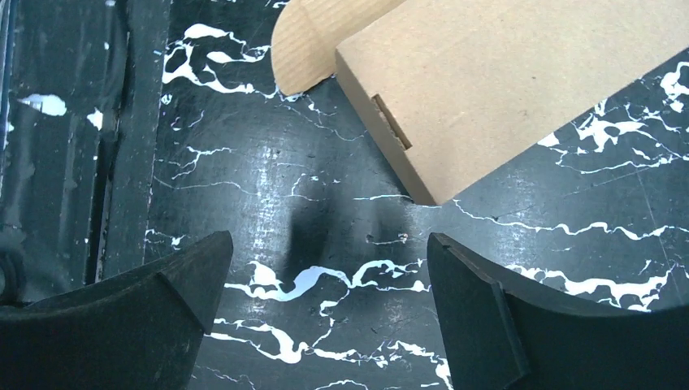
Question: How far must you still advance to be level with the cardboard seen at 470,75?
[A] 0.8 in
[B] 4.8 in
[C] 2.7 in
[D] 1.5 in
Answer: [C] 2.7 in

Question: Checking alignment with the cardboard seen at 470,75: does the arm go left or right?
[A] right
[B] left
Answer: [A] right

